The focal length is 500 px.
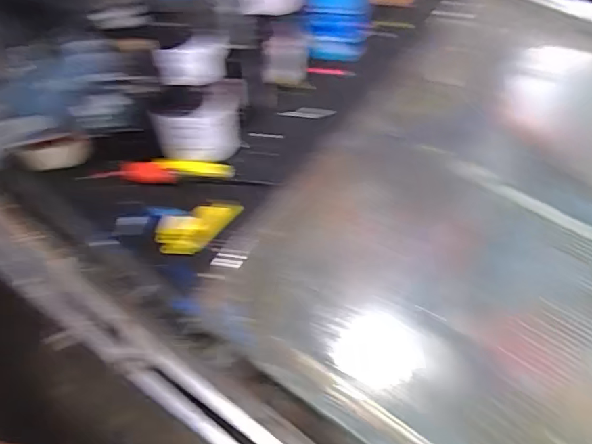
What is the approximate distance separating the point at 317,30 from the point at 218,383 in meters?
0.75

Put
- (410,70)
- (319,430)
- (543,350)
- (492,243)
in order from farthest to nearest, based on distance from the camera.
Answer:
(410,70)
(492,243)
(543,350)
(319,430)

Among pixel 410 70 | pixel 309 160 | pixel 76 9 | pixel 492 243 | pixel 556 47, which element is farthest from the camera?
pixel 76 9

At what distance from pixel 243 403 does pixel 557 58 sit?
108.6 cm

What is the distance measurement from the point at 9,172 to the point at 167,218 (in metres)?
0.31

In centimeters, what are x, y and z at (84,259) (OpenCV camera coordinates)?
(-34.4, 6.1, 81.7)

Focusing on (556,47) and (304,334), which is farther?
(556,47)

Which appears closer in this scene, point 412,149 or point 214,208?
point 214,208

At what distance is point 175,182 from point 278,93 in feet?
1.00

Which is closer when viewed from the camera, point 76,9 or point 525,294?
point 525,294

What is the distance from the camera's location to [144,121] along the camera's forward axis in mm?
944

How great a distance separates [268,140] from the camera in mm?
994

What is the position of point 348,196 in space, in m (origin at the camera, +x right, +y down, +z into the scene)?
(0.095, -0.046, 0.906)

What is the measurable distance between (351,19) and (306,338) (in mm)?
687

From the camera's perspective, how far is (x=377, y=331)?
0.78 metres

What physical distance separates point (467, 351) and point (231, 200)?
0.46 meters

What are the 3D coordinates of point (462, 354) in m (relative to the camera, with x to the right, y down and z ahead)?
(0.250, 0.200, 0.755)

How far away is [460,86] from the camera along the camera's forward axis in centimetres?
109.6

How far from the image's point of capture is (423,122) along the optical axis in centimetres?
103.4

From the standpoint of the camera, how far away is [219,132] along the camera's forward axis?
91.6cm

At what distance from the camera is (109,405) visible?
4.887 ft

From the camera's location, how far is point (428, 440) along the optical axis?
68.7cm

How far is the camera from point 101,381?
1.53 m
